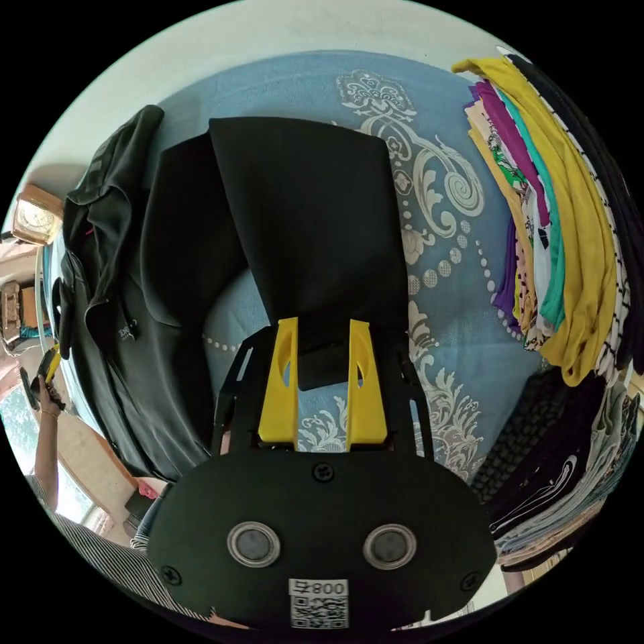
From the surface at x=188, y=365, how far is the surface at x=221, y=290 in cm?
9.6 centimeters.
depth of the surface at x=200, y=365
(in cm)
19.2 centimeters.
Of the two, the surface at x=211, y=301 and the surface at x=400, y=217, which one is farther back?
The surface at x=211, y=301.
